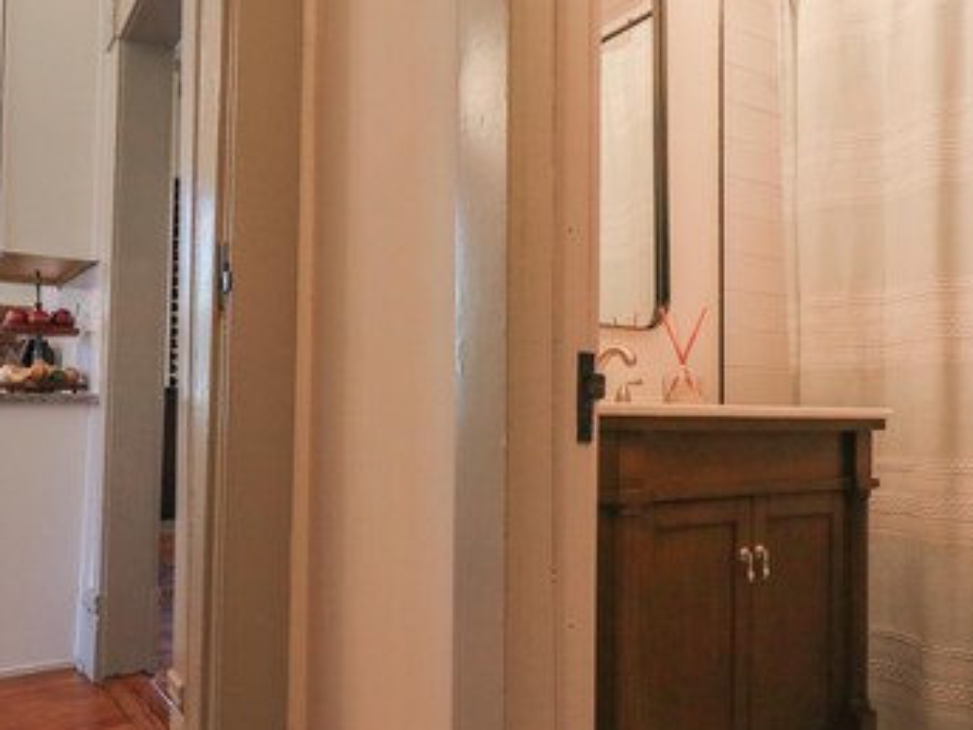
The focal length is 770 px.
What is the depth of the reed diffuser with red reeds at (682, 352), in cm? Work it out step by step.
Endpoints: (699, 309), (698, 402)
Physical size ≈ 23.3 cm
Apparent size = √((699 - 698)² + (402 - 309)²) = 93 px
Depth = focal length · physical size / apparent size = 770 · 23.3 / 93 = 192.9 cm
